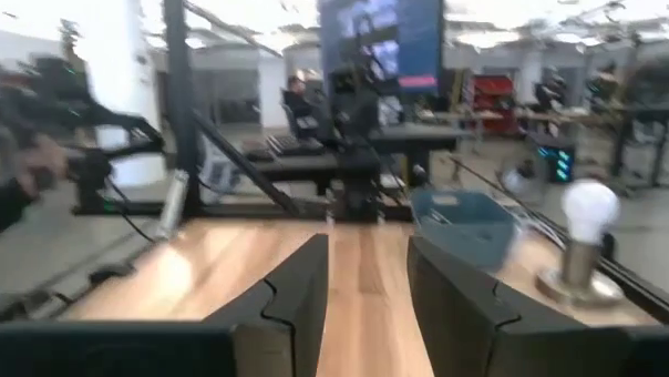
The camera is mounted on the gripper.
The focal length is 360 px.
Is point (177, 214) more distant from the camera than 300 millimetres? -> Yep.
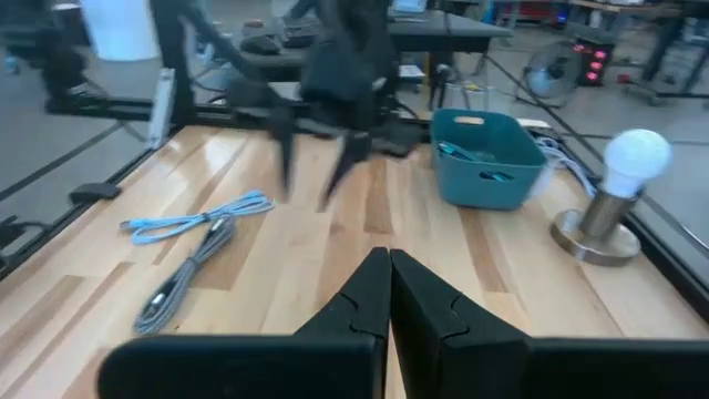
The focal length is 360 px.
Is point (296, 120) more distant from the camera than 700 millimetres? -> Nope.
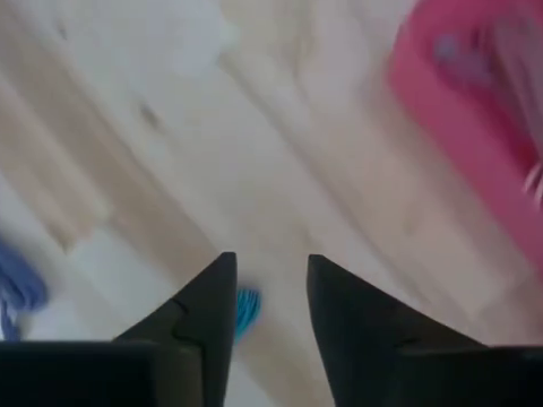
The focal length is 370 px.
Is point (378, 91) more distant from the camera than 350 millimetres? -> Nope.
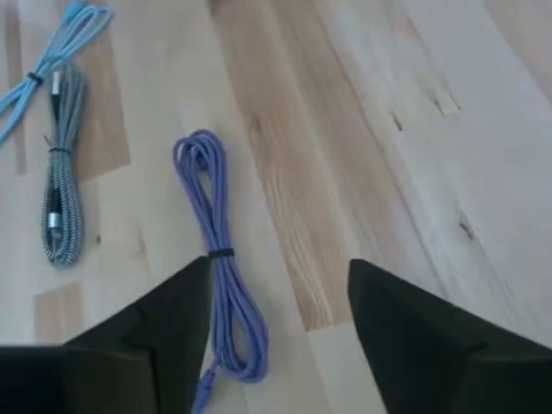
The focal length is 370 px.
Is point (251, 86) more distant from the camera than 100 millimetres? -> Yep.
